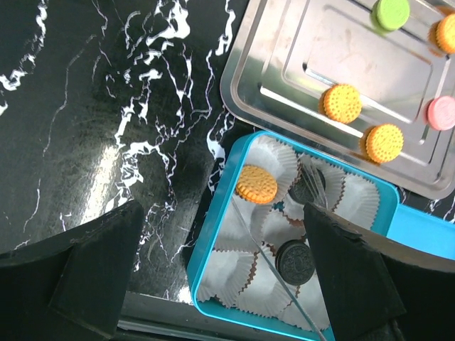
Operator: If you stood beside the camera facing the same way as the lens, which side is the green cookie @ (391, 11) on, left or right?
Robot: Right.
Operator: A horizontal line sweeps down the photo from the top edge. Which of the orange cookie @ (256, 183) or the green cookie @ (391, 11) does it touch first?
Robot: The green cookie.
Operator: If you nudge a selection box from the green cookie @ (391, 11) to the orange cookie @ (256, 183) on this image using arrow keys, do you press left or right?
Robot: Left.
